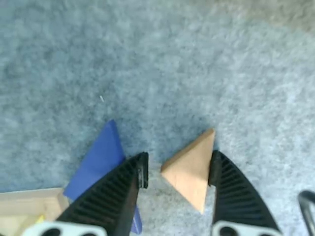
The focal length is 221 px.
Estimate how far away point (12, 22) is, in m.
0.10
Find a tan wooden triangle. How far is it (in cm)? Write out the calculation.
Location: (189, 167)
Opposite edges: (164, 164), (209, 171)
Apparent size = √((209 − 164)² + (171 − 164)²) = 46 px
True size ≈ 2.4 cm
Depth = focal length × true size / apparent size = 221 × 2.4 / 46 = 11.5 cm
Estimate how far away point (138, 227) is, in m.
0.13
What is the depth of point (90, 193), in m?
0.09
